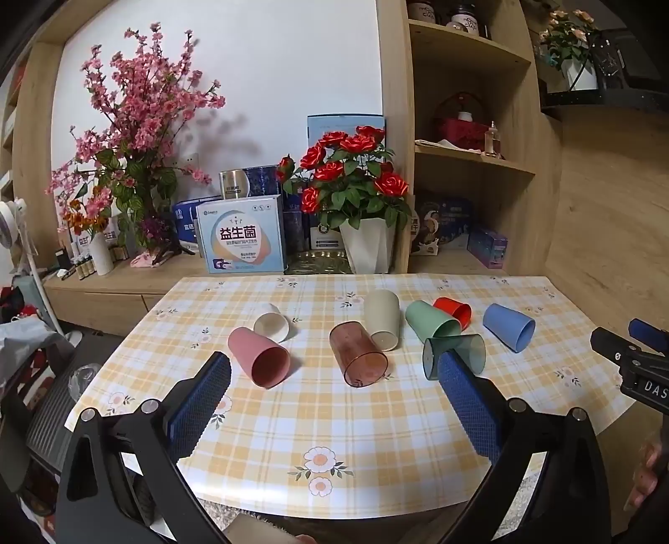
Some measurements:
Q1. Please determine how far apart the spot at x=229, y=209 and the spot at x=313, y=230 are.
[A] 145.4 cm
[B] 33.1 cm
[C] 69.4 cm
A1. [B] 33.1 cm

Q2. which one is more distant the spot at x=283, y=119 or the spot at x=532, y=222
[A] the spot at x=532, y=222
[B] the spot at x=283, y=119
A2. [B] the spot at x=283, y=119

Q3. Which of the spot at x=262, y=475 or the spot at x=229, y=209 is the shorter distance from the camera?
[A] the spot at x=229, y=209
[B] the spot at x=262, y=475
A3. [B] the spot at x=262, y=475

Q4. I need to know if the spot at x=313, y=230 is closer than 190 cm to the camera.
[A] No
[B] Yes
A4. [B] Yes

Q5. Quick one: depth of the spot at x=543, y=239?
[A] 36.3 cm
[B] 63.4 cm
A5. [B] 63.4 cm

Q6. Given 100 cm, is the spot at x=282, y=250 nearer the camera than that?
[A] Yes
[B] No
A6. [A] Yes

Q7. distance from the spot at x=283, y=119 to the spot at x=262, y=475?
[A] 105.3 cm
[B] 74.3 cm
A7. [A] 105.3 cm

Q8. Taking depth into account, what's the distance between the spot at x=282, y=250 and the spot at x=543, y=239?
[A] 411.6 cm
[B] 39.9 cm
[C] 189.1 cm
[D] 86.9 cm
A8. [D] 86.9 cm

